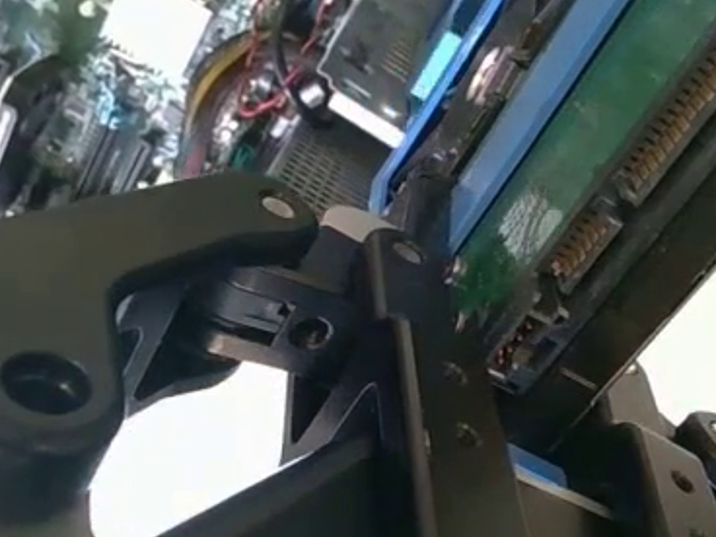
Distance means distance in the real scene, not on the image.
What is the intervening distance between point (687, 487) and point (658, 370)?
0.49 m

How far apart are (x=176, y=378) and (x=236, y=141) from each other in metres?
0.32

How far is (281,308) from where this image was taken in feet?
0.36

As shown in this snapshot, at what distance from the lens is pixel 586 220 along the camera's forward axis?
0.10 meters

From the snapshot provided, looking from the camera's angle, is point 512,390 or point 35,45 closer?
point 512,390

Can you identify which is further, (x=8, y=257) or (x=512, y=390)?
(x=512, y=390)

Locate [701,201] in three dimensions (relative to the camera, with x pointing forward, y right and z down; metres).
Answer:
(0.098, 0.046, -0.009)

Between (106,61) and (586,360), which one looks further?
(106,61)

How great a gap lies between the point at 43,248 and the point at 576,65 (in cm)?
8.1

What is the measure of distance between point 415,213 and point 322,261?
3.2 cm

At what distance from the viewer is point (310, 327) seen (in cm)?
11.3

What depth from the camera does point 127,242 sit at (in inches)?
3.58

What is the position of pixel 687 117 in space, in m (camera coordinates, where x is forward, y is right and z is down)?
(0.096, 0.043, -0.020)

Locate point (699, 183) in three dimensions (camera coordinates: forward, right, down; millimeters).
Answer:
(97, 45, -11)

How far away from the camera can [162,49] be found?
17.18 inches

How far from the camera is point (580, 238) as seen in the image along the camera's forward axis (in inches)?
4.19

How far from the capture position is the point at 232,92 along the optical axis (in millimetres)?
379

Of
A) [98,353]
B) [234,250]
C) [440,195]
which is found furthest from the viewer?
[440,195]

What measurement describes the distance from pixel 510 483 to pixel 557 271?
0.04 meters

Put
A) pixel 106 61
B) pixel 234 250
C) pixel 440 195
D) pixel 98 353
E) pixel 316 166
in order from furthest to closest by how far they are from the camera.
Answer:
pixel 106 61
pixel 316 166
pixel 440 195
pixel 234 250
pixel 98 353

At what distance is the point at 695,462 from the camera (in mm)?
101

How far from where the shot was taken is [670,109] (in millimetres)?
97

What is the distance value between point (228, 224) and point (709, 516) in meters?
0.07
